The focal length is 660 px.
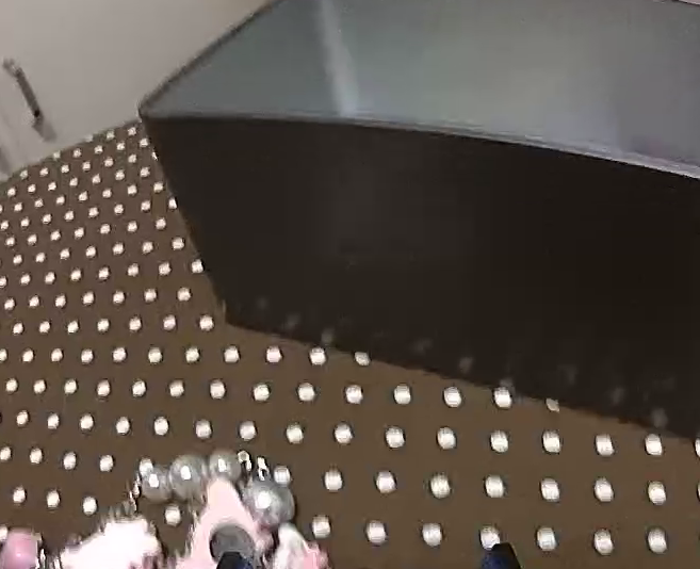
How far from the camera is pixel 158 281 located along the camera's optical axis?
20.4 cm

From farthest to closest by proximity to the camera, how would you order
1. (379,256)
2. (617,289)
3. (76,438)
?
(76,438)
(379,256)
(617,289)

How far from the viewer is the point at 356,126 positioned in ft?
0.388

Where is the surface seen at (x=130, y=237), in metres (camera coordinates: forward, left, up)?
(0.225, 0.077, 0.019)

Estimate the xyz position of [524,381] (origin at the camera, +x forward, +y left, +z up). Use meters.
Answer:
(0.148, -0.040, -0.022)

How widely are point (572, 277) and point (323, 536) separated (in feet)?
0.244

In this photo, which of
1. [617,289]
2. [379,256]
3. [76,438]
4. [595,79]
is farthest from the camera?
[595,79]

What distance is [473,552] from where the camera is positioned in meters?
0.124

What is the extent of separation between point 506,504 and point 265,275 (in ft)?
0.257

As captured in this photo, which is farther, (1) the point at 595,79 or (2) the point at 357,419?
(1) the point at 595,79

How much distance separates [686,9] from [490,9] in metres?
0.057

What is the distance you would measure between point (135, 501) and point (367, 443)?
0.057 metres

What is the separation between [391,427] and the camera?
0.150 m

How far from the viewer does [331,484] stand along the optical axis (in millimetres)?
143

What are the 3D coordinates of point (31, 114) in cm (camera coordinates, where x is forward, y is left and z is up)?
(76.1, 40.1, 23.4)

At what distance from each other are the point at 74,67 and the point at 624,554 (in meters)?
0.860

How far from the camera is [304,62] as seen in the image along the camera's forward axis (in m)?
0.199

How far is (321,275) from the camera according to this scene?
0.500ft

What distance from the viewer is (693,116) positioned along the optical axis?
6.87 inches

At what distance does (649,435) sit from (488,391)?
0.040m

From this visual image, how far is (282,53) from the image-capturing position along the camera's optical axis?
0.614 ft

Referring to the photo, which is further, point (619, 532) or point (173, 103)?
point (173, 103)

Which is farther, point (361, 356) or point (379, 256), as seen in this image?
point (361, 356)
